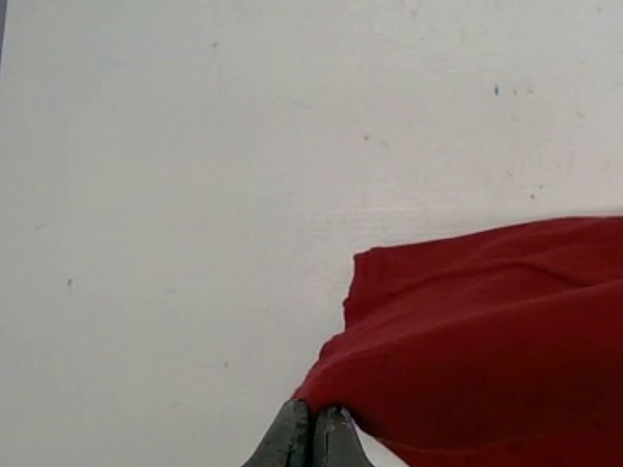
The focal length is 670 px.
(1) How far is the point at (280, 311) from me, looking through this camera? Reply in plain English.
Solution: Depth: 40cm.
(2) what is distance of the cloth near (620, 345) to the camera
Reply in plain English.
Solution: The depth is 24cm.
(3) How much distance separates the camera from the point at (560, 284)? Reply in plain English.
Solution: About 31cm from the camera.
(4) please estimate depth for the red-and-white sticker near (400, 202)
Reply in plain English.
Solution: I don't see the red-and-white sticker anywhere in the frame.
